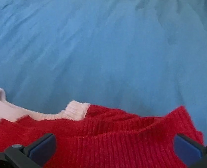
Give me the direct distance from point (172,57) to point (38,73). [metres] Approx. 0.257 m
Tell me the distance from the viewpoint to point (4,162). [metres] Approx. 0.077 m
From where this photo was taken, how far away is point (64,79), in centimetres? Approx. 32.6 cm
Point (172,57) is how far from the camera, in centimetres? Approx. 32.2 cm
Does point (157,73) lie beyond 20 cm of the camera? Yep
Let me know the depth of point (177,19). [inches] Approx. 17.6 in
